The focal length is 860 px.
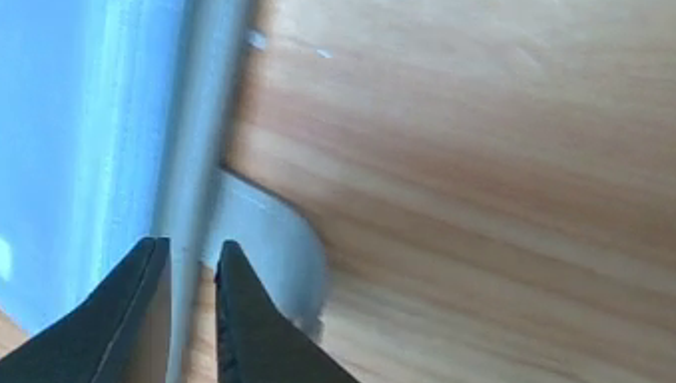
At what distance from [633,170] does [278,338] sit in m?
0.059

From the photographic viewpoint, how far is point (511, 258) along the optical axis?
0.461 ft

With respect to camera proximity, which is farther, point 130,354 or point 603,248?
point 603,248

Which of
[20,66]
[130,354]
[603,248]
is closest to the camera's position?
[130,354]

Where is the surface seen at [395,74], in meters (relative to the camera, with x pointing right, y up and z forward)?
(0.009, 0.019, 0.142)

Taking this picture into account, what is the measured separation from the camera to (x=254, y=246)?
6.54 inches

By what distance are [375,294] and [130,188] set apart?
0.051 metres

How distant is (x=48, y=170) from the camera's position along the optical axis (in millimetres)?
174

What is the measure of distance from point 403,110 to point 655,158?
0.127 feet

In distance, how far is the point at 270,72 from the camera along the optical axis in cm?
15.5

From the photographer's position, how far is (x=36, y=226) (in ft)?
0.598

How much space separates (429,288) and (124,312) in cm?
6.1

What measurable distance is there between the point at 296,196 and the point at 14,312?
0.273 feet

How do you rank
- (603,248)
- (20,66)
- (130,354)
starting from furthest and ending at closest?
(20,66), (603,248), (130,354)

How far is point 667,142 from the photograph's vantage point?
0.123 metres

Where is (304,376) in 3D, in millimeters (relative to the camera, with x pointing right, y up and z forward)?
(-4, -19, 88)

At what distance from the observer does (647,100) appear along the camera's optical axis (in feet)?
0.402

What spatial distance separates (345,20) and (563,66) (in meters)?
0.037

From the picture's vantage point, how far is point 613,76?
0.406 feet

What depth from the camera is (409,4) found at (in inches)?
5.39

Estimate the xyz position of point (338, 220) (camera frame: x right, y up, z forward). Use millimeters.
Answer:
(-1, -5, 157)

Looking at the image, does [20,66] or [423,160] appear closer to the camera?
[423,160]
